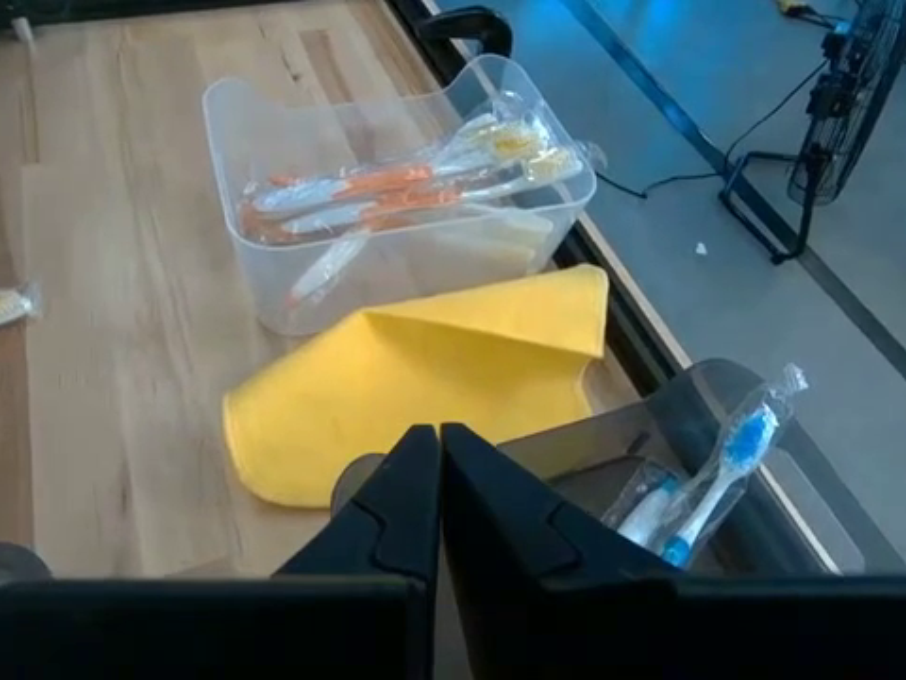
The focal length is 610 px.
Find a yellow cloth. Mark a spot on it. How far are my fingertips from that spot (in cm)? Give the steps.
Where the fingertips would meet: at (446, 445), depth ≈ 10.9 cm
Yellow cloth: at (421, 369), depth ≈ 32.7 cm
Ahead = object depth − fingertip depth = 32.7 − 10.9 = 21.8 cm
Right of the fingertips ≈ 0.8 cm
Down from the fingertips ≈ -0.3 cm
Total distance = √(ahead² + right² + down²) = √(21.8² + 0.8² + (-0.3)²) = 21.8 cm
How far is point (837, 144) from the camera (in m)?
1.554
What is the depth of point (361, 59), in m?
0.516
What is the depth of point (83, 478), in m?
0.293
